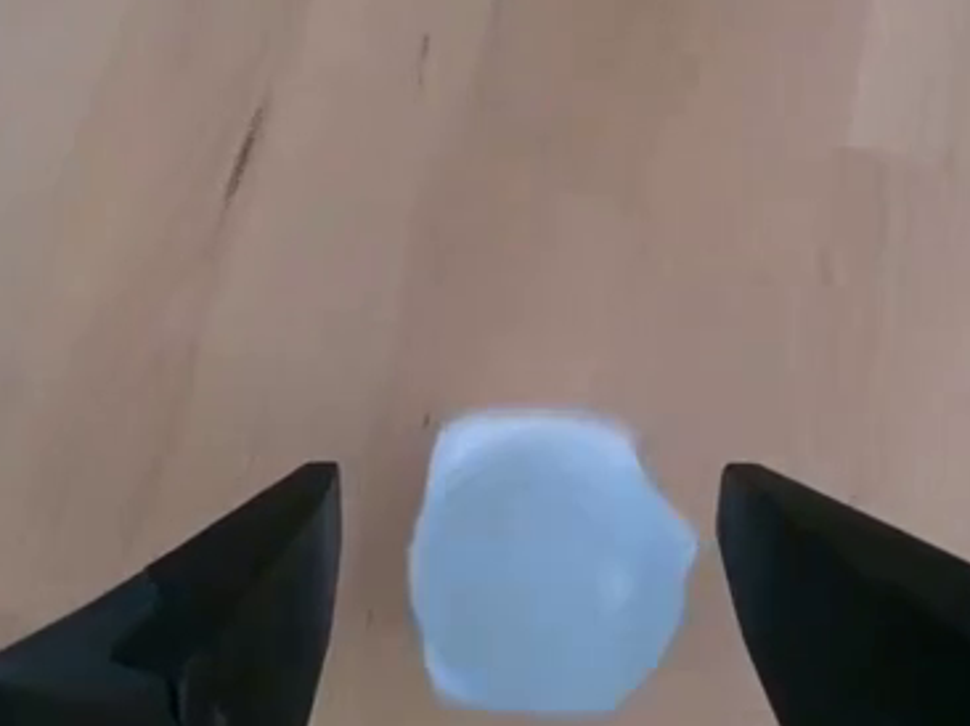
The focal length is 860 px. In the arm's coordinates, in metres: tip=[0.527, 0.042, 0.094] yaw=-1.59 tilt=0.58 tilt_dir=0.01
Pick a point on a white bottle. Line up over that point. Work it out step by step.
White bottle: at (555, 544)
Where the gripper would land: (517, 524)
Error right in the image ≈ 0.005 m
Error up in the image ≈ -0.002 m
Image right, in the arm's axes = (cos(yaw), sin(yaw)) = (cos(-1.59), sin(-1.59)) = (-0.019, -1.000)
Image up, in the arm's axes = (-sin(yaw), cos(yaw)) = (1.000, -0.019)
Move = error right · image right + error up · image up = 0.005 · (-0.019, -1.000) + (-0.002) · (1.000, -0.019) = (-0.002, -0.005) m
New position = tip + move = (0.527, 0.042) + (-0.002, -0.005) = (0.525, 0.037) m
Distance to move = √((-0.002)² + (-0.005)²) = 0.005 m
Lined up before moving (within 0.02 m)? 0.005 < 0.02, so yes
